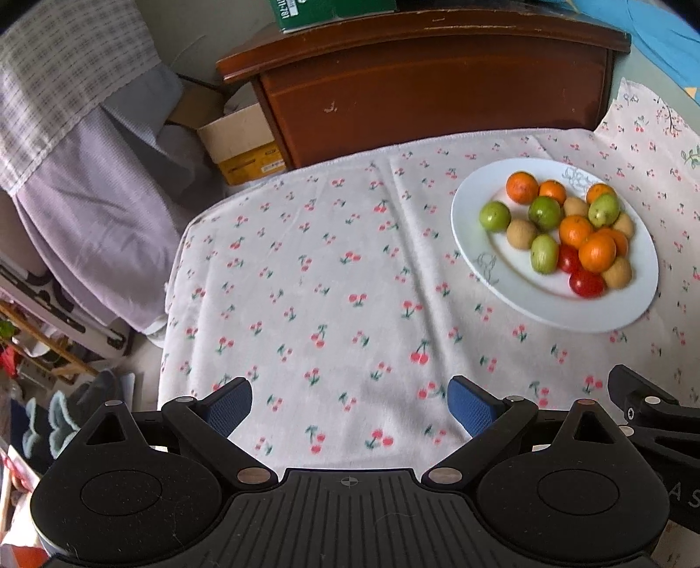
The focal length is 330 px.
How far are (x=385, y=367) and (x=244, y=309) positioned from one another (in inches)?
5.26

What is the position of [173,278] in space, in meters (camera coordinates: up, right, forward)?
(0.033, -0.246, 0.407)

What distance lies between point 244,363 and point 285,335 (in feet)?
0.13

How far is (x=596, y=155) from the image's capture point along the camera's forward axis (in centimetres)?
29.3

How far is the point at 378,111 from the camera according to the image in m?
0.32

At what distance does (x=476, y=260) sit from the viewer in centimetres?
23.4

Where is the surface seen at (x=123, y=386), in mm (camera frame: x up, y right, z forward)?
(-209, -560, 642)

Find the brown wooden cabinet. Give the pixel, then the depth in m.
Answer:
[419,88], 0.296 m

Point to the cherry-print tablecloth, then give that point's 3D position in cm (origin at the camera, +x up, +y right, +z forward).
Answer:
[315, 284], at (1.5, -3.0, 27.4)

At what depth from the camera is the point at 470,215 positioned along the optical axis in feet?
0.86

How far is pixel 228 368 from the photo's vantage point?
0.806 feet

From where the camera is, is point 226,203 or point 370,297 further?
point 226,203

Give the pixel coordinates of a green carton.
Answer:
(323, 13)

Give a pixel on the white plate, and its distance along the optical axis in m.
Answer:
(525, 302), 0.208 m

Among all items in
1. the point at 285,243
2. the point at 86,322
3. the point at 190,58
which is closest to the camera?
the point at 285,243

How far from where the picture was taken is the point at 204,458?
0.215ft

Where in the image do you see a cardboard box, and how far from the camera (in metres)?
(243, 141), 0.447 metres

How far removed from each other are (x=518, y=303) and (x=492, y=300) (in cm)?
2.5

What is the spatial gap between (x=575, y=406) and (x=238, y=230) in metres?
0.34

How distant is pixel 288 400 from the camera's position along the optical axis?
0.730 ft

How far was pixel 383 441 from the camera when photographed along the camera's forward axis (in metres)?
0.19

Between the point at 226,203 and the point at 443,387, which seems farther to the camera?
the point at 226,203
